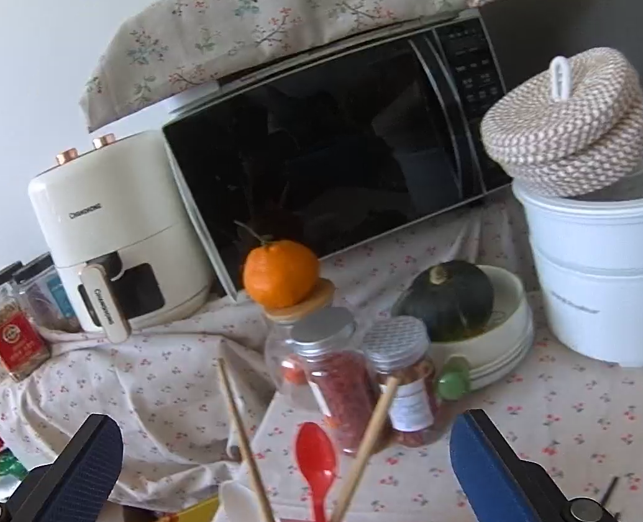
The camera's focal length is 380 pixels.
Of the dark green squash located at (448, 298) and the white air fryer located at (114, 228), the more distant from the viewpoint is the white air fryer.
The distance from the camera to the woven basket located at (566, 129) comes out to 12.7 inches.
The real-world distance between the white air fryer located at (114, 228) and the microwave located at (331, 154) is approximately 12.7 inches.
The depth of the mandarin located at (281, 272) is 19.0 inches.
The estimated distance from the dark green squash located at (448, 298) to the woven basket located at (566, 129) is 8.3 inches.
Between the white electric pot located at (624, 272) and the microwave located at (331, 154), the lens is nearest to the white electric pot.
